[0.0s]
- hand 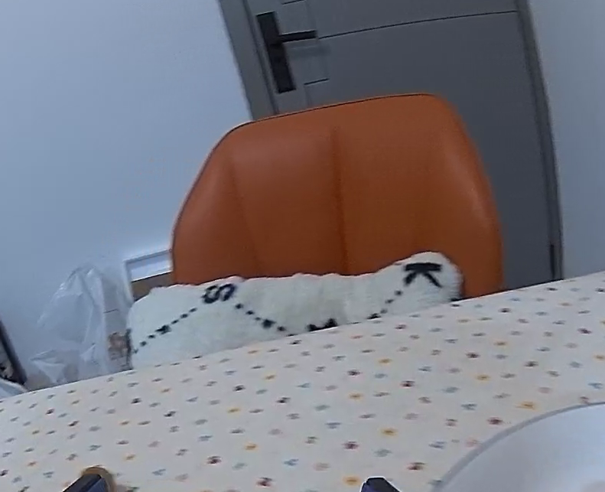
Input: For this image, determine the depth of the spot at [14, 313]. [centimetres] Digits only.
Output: 173.1
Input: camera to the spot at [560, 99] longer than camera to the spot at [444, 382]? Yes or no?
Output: yes
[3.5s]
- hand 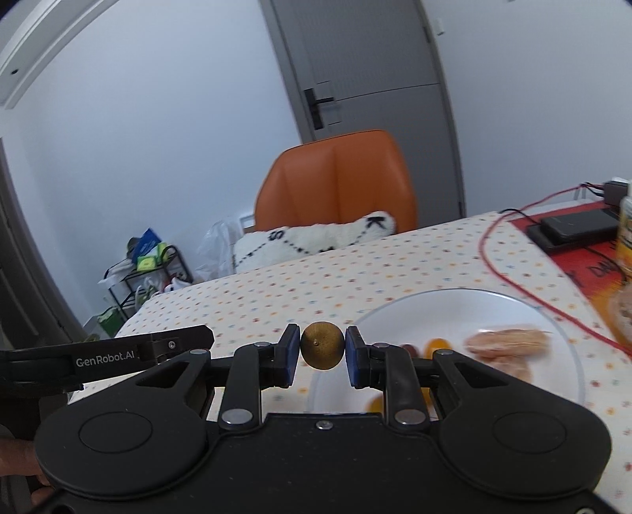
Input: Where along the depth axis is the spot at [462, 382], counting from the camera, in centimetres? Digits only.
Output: 6.8
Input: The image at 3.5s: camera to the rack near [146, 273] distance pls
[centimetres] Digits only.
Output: 163.6
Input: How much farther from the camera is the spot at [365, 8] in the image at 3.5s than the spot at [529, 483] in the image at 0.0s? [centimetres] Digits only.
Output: 92.8
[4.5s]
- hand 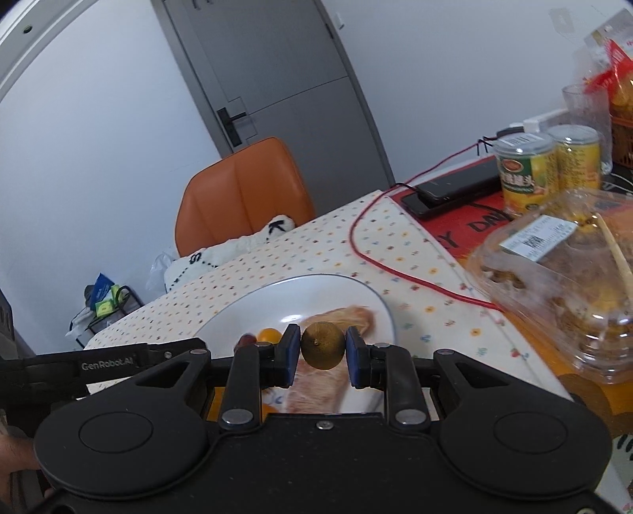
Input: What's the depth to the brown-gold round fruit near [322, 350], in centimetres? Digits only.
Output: 12.4
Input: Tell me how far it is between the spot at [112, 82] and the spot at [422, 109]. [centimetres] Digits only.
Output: 169.2
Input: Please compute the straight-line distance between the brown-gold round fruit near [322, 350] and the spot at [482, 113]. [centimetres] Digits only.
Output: 89.4
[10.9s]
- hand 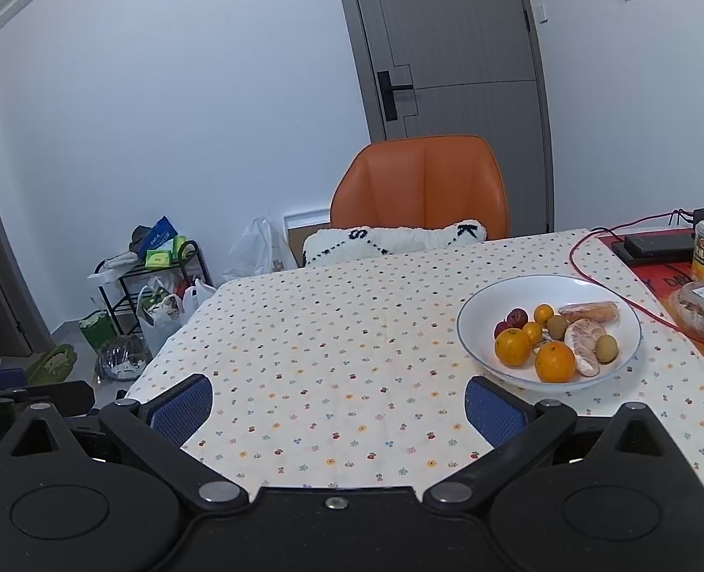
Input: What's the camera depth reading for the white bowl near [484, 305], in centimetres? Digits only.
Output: 44.7
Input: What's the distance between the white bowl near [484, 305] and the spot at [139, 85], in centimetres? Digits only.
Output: 201.4
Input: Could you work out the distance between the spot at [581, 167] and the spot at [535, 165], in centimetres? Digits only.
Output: 35.9
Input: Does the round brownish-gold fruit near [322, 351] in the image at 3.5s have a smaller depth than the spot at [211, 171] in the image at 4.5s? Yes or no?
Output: yes
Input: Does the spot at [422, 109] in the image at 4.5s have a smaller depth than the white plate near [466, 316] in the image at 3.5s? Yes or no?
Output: no
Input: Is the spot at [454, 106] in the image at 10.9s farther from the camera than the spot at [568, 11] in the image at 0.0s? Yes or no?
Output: yes
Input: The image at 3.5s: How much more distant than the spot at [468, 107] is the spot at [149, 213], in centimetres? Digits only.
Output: 48.8
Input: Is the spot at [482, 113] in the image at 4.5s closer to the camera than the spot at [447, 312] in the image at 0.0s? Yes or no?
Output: no
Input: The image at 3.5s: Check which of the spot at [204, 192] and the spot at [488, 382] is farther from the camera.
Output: spot at [204, 192]
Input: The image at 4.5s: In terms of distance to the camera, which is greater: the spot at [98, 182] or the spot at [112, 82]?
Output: spot at [98, 182]
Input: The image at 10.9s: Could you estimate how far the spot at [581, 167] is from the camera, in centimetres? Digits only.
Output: 140.5
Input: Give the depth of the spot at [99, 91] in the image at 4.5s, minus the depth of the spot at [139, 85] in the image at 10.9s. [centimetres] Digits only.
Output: -48.7
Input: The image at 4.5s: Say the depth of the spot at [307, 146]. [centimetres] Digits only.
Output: 158.7
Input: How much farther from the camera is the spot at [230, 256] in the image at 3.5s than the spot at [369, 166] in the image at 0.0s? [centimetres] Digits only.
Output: 79.7
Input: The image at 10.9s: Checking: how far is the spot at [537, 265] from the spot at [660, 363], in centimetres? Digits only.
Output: 27.0
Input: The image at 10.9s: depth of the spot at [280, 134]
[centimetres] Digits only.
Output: 175.2
